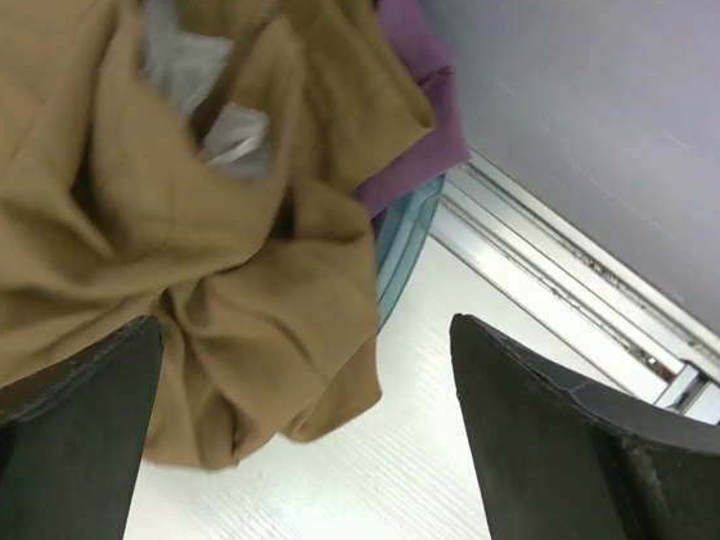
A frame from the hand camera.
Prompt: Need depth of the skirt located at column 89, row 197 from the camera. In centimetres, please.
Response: It's 26.8 cm away.

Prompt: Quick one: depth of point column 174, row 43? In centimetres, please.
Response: 24.7 cm, roughly.

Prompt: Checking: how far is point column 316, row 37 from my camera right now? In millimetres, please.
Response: Close to 272 mm.

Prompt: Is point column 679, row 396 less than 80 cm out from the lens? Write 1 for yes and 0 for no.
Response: 1

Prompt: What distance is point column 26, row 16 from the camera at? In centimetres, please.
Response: Roughly 31.1 cm from the viewpoint.

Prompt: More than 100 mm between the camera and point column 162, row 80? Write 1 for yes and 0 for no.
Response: 1

